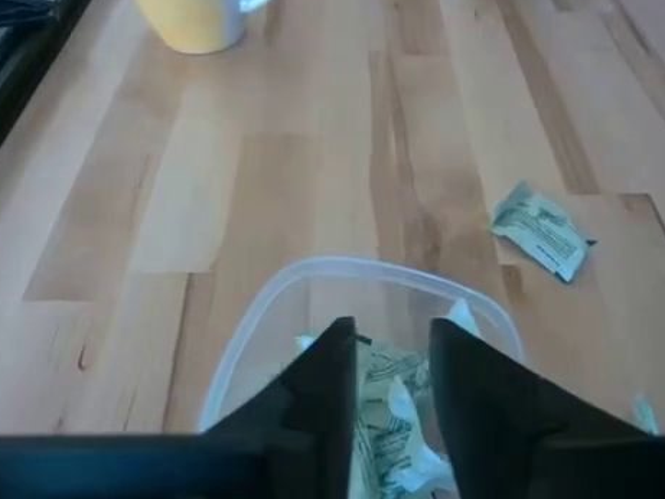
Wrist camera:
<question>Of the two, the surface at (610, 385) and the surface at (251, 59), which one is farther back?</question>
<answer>surface at (251, 59)</answer>
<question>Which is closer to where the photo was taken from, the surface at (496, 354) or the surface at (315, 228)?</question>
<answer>surface at (496, 354)</answer>
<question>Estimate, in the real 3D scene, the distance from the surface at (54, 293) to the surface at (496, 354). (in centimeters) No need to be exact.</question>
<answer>21</answer>
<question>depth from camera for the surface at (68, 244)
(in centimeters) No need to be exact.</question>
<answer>23</answer>
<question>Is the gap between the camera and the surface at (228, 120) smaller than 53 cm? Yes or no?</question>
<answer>Yes</answer>
